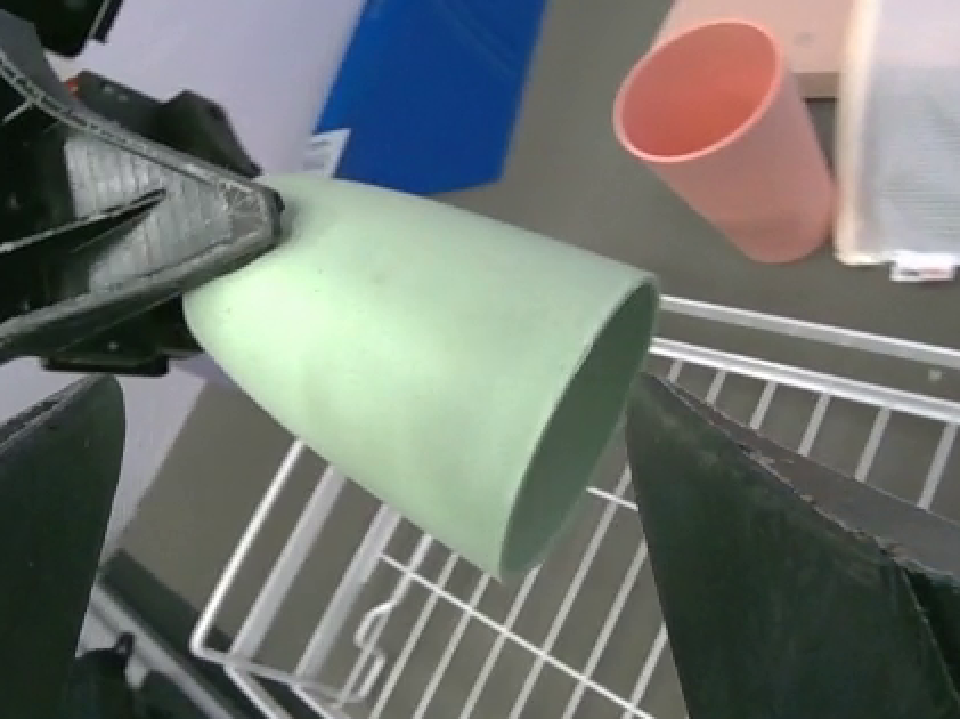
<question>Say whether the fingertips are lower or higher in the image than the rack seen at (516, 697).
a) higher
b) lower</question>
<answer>a) higher</answer>
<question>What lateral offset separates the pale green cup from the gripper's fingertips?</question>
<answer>1.6 centimetres right</answer>
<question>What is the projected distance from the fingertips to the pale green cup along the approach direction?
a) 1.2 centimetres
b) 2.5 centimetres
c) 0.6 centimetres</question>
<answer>b) 2.5 centimetres</answer>
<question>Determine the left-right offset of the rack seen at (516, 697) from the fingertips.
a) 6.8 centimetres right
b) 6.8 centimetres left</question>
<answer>a) 6.8 centimetres right</answer>
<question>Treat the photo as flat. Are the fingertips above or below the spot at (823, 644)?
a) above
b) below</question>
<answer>a) above</answer>
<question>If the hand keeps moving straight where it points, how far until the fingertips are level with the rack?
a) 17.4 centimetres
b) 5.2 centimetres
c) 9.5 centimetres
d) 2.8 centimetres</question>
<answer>b) 5.2 centimetres</answer>
